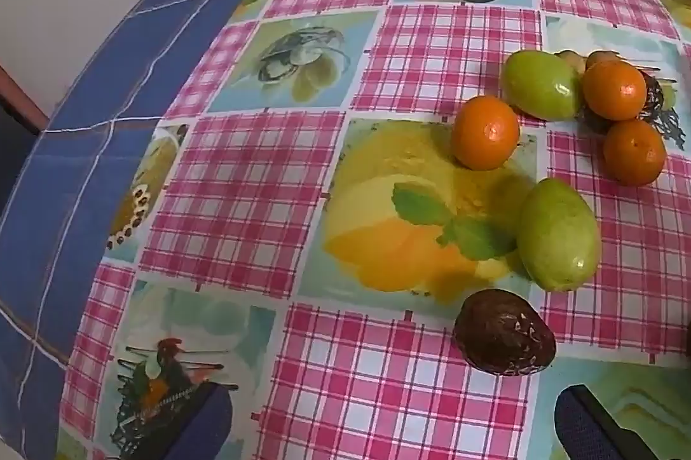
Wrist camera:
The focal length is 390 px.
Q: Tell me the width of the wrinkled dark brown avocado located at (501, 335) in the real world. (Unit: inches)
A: Around 1.4 in.
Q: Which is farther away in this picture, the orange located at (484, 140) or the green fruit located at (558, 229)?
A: The orange.
